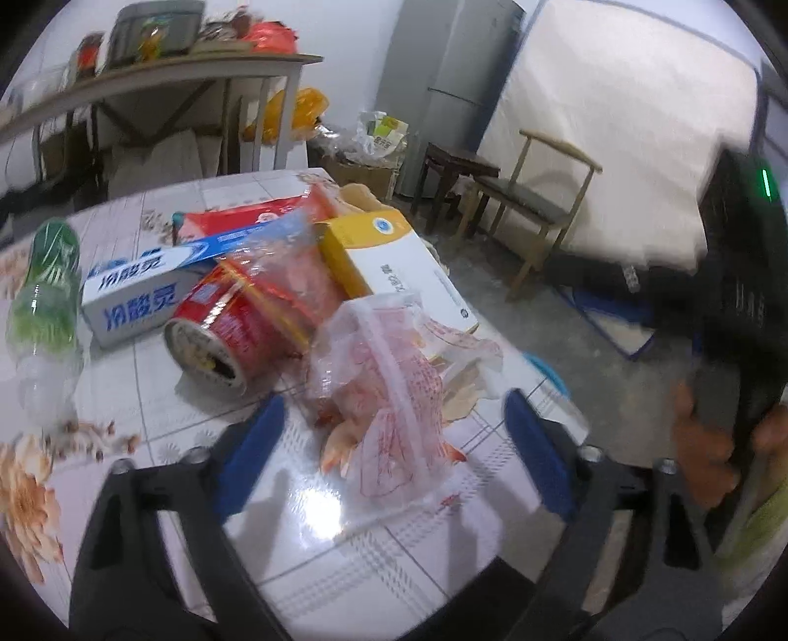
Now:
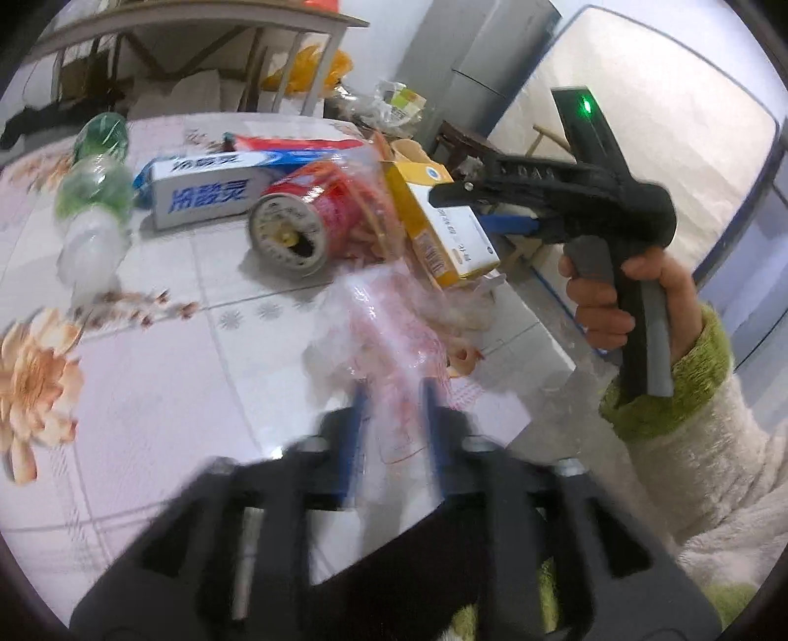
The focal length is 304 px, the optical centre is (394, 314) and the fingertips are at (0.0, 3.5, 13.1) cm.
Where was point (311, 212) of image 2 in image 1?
[213, 338]
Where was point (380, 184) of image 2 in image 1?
[304, 265]
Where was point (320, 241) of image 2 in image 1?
[234, 365]
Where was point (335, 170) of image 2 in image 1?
[236, 274]
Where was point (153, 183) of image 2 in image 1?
[83, 307]
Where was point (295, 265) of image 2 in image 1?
[224, 385]
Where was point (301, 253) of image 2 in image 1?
[225, 374]
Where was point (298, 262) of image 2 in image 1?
[226, 383]
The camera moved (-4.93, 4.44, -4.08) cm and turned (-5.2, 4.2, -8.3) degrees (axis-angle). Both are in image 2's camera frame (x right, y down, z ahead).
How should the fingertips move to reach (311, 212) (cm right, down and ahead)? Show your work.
In image 1: (213, 338)
Lens distortion: too large to triangulate
Depth by eye ≈ 16.1 cm
Right of the camera ≈ -4.8 cm
Down from the camera ≈ -5.8 cm
Offset = (right, down, depth) − fingertips = (-4.8, -5.8, 16.1) − (0.0, 3.5, 13.1) = (-4.8, -9.3, 3.0) cm
Between the fingers? no
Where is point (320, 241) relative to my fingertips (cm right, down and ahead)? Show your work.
In image 1: (234, 365)
Lens distortion: too large to triangulate
Depth by eye ≈ 17.4 cm
Right of the camera ≈ -4.4 cm
Down from the camera ≈ -4.4 cm
Offset = (right, down, depth) − fingertips = (-4.4, -4.4, 17.4) − (0.0, 3.5, 13.1) = (-4.4, -7.9, 4.3) cm
Between the fingers? no
